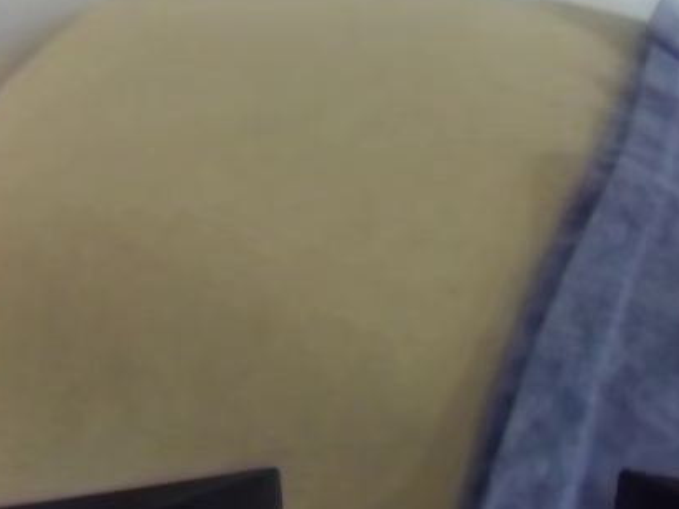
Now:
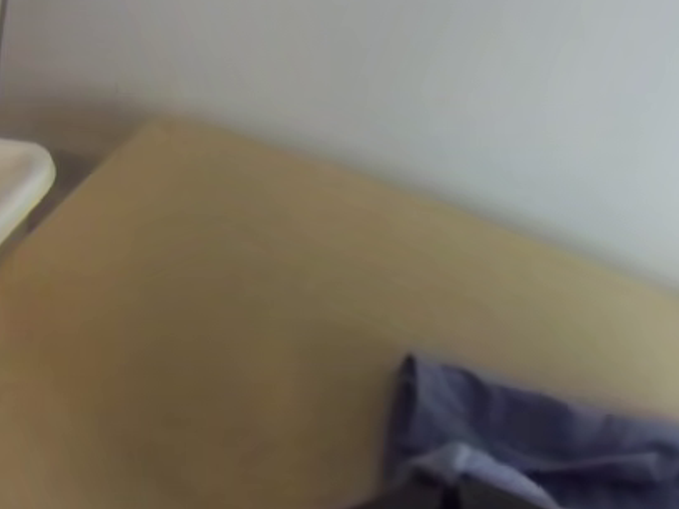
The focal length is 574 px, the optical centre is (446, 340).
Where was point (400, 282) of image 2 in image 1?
[501, 96]
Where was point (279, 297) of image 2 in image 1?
[281, 151]
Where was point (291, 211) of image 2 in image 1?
[305, 30]
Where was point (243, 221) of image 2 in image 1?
[226, 59]
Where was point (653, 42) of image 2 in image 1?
out of view
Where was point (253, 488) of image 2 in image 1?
out of view
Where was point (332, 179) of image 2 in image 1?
out of view
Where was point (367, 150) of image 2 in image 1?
out of view
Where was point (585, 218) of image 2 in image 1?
out of view
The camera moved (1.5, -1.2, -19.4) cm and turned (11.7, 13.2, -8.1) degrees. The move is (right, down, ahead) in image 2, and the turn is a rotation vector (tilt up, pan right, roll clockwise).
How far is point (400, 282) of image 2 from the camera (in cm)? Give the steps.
Match in image 1: (501, 96)
Lens distortion: too large to triangulate
Depth ≈ 45.5 cm
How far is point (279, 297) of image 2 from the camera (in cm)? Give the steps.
Match in image 1: (281, 151)
Lens distortion: too large to triangulate
Depth ≈ 39.3 cm
